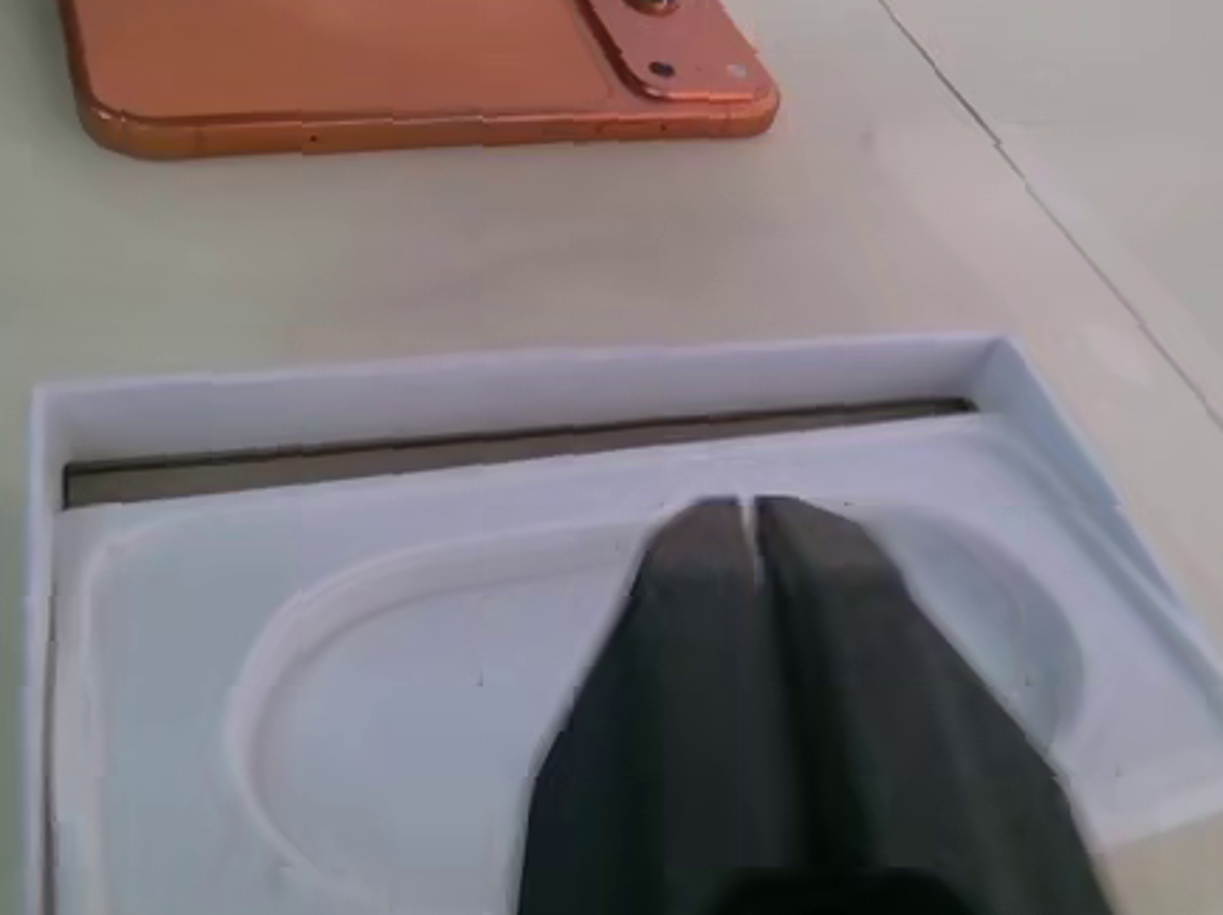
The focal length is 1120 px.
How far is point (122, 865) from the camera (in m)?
0.139
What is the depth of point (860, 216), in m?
0.294
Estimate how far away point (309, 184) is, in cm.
24.3
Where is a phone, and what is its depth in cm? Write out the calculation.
Pixel: (611, 57)
Endpoints: (66, 35), (741, 35)
Apparent size = 741 − 66 = 675 px
True size ≈ 16.7 cm
Distance = focal length × true size / apparent size = 1120 × 16.7 / 675 = 27.7 cm
